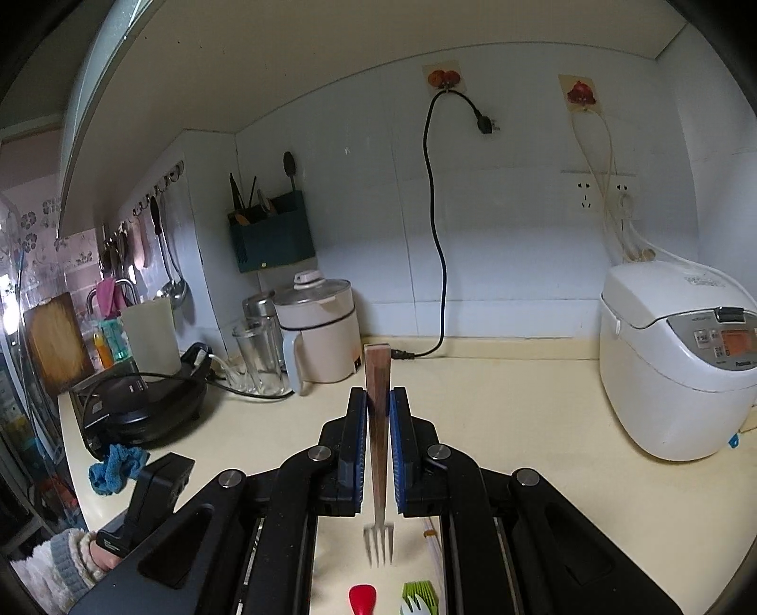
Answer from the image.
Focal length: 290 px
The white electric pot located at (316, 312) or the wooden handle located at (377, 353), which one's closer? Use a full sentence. Depth-wise, of the wooden handle located at (377, 353) and the white electric pot located at (316, 312), the nearer is the wooden handle.
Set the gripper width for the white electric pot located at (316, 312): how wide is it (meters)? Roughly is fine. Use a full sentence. Measured across, the white electric pot located at (316, 312) comes to 0.15 meters.
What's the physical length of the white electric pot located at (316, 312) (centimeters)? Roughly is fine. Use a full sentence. At its longest, the white electric pot located at (316, 312) measures roughly 23 centimeters.
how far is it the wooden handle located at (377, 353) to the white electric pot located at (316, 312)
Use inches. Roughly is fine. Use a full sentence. The vector from the wooden handle located at (377, 353) to the white electric pot located at (316, 312) has a length of 17 inches.
